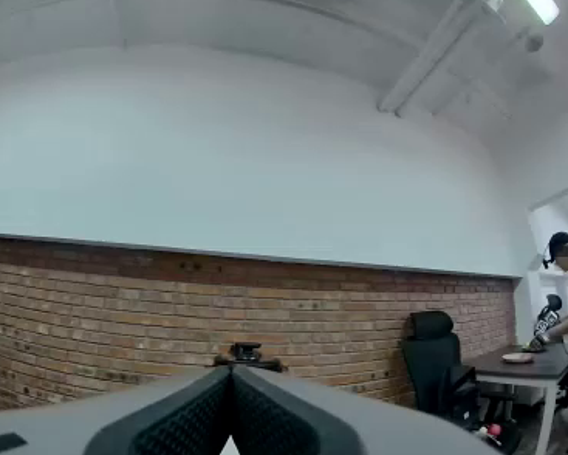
- Tell me the distance between the camera and the spot at x=256, y=237.
- About 111.3 centimetres
- Do you think the spot at x=435, y=200 or the spot at x=34, y=327 is closer to the camera?
- The spot at x=34, y=327
- What depth would a depth sensor at the camera report for the spot at x=259, y=215?
- About 116.1 centimetres
- Need depth of the spot at x=364, y=297 from the camera.
- About 134.6 centimetres
- distance from camera to the spot at x=335, y=369?
- About 113.7 centimetres
- How much distance lies between the spot at x=435, y=200 and the spot at x=259, y=215, point to point?
- About 138.4 centimetres
- the depth at the spot at x=296, y=239?
- About 118.0 centimetres
